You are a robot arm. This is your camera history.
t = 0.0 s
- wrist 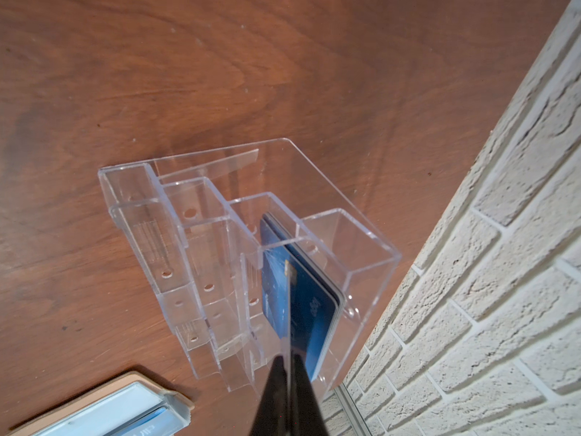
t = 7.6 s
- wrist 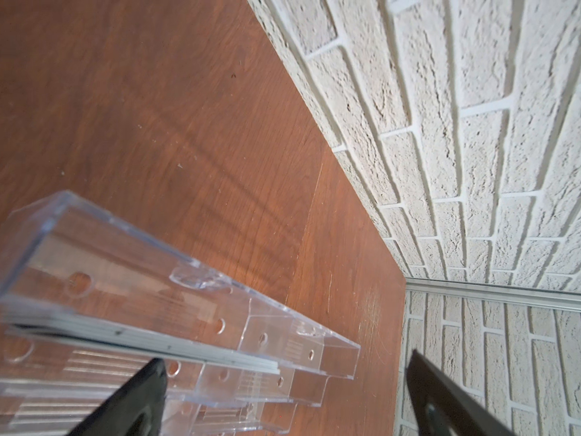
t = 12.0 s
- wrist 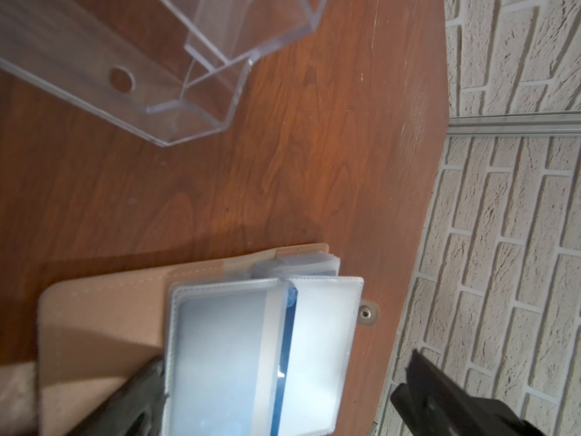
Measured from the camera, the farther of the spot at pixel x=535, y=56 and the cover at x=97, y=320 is the spot at pixel x=535, y=56.
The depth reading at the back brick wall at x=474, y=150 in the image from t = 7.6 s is 0.332 m.
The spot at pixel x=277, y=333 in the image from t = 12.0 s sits 0.127 m from the camera.
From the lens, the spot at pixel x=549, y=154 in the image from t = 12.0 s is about 0.529 m away.
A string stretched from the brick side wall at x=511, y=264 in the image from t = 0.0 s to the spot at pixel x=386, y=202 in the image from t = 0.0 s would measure 0.173 m.
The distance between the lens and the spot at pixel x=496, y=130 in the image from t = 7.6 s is 0.299 m.
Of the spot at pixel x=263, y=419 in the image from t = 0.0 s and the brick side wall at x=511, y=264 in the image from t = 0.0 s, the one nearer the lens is the spot at pixel x=263, y=419 in the image from t = 0.0 s.
